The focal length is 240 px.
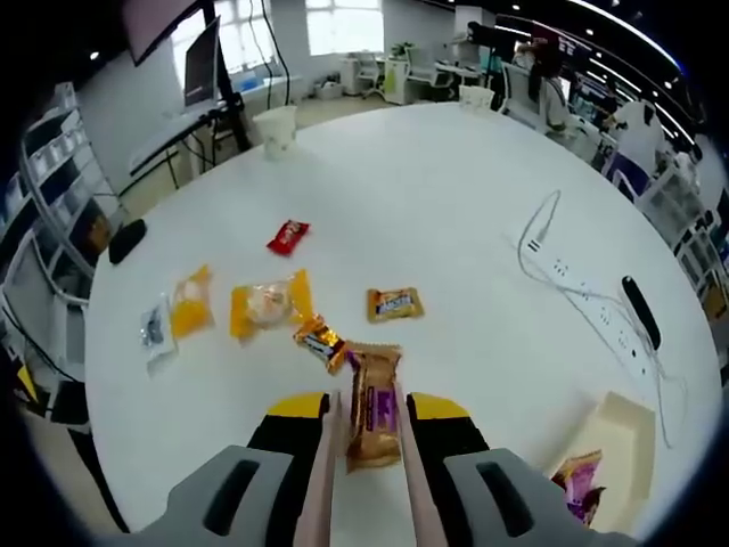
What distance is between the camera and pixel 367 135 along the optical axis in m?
0.395

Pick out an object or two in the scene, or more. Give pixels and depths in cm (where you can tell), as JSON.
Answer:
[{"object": "purple-and-tan wrapper", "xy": [373, 407], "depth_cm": 12.1}, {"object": "bench", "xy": [457, 215], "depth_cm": 25.6}, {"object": "container", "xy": [621, 439]}, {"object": "purple packet", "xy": [579, 479]}]

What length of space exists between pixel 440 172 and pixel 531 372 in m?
0.280

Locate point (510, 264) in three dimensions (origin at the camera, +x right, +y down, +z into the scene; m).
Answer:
(0.145, -0.018, 0.216)

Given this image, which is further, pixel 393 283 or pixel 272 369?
pixel 393 283

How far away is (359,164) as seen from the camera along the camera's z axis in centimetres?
32.4

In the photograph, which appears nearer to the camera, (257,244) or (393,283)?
(393,283)

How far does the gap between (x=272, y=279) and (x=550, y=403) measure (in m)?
0.268

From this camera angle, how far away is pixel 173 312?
0.172 m

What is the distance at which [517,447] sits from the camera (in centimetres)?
12.2

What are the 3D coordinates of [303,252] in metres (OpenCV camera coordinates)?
(-0.063, -0.029, 0.229)

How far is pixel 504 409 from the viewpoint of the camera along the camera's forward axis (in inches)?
5.55

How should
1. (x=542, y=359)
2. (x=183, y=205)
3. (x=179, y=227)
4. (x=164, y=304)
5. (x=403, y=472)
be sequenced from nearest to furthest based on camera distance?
(x=403, y=472) < (x=542, y=359) < (x=164, y=304) < (x=179, y=227) < (x=183, y=205)

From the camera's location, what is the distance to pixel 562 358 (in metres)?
0.157

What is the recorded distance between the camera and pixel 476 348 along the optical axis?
17.1cm

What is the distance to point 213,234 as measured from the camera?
25.4 centimetres

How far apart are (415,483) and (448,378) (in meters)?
0.118

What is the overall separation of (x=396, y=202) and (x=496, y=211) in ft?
0.415
